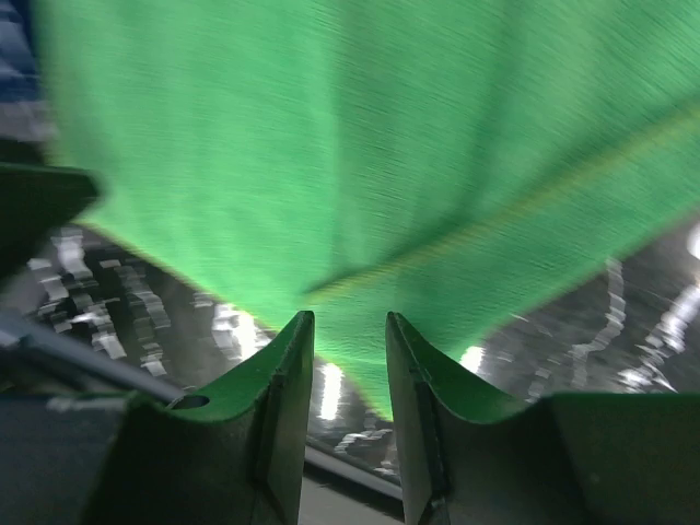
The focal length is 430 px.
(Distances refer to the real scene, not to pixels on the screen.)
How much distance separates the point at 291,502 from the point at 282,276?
10.8 cm

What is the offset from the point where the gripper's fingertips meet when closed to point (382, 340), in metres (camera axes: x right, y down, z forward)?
(0.014, 0.013, 0.040)

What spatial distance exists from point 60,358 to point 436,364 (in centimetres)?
32.6

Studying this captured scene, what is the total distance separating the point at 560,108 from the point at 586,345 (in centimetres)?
8.7

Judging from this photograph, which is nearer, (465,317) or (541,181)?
(541,181)

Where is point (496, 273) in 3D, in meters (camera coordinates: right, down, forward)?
(0.051, 0.002, 0.154)

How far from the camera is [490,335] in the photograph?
0.559 ft

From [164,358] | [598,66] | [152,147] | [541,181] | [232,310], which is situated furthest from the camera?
[164,358]

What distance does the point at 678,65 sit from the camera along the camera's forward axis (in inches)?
4.11

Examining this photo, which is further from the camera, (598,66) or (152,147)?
(152,147)

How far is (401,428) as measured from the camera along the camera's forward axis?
0.343 ft

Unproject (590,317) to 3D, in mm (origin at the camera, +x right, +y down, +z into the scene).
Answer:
(84, 18, 151)

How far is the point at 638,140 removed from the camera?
116 mm

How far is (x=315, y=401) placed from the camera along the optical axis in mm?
232

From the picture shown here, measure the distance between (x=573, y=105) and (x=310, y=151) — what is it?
0.086 metres

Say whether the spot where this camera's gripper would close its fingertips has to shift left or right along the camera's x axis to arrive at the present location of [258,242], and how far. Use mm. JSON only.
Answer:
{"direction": "left", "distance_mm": 40}

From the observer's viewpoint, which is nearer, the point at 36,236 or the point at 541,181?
the point at 541,181

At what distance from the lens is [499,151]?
0.434 feet

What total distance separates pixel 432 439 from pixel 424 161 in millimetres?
99

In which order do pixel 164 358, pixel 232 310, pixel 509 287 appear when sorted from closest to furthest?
pixel 509 287, pixel 232 310, pixel 164 358

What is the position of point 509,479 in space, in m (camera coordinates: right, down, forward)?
(0.016, 0.022, 0.043)

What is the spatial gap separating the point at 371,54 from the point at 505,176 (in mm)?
57

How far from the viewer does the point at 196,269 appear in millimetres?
211

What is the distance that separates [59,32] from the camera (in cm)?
17.3

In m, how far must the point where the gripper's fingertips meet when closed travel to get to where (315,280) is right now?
0.042

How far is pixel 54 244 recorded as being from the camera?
0.810ft

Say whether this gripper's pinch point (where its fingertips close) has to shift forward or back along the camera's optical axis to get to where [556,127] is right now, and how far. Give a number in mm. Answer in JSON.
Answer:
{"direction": "back", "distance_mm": 26}
